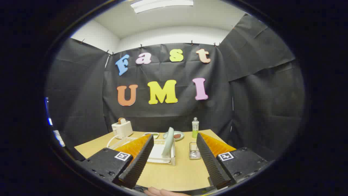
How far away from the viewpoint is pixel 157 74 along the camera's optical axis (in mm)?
1058

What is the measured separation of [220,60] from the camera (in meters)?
1.059

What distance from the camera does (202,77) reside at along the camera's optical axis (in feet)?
3.467

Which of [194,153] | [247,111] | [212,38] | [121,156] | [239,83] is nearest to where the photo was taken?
[121,156]

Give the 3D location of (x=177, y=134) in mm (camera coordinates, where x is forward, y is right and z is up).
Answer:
(802, 12, -378)

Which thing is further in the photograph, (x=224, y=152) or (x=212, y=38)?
(x=212, y=38)

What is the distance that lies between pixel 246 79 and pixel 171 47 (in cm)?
114.4

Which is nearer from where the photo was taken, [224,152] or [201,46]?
[224,152]

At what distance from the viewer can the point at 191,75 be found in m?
1.070

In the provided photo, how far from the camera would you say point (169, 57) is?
1.085m

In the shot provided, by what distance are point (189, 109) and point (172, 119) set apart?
0.765ft

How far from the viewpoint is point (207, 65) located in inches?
42.27

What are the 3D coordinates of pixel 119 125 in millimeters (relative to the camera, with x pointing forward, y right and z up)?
(649, -531, -264)

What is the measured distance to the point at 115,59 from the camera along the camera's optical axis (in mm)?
1027

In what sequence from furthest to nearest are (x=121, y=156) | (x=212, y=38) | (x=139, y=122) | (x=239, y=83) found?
(x=212, y=38), (x=139, y=122), (x=239, y=83), (x=121, y=156)

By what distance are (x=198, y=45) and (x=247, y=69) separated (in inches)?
34.36

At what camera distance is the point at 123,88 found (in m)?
1.011

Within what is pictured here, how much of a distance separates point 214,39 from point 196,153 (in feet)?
6.209

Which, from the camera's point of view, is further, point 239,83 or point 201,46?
point 201,46

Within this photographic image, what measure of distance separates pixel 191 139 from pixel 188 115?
39.3 cm

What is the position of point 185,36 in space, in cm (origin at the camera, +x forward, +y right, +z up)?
(113.3, 16.2, 130.4)

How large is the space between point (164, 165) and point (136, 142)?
40.3cm

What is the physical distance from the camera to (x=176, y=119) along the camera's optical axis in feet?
3.365
